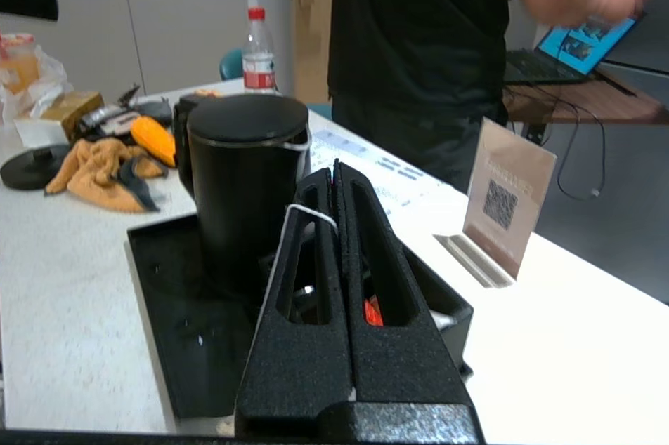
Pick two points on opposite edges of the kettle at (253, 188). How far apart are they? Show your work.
Actual size ≈ 17.1 cm
Edges: (244, 94), (261, 256)
Size in pixels = √((261 − 244)² + (256 − 94)²) = 163 px
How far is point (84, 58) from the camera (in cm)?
206.2
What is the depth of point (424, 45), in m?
0.786
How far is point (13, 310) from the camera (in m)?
0.500
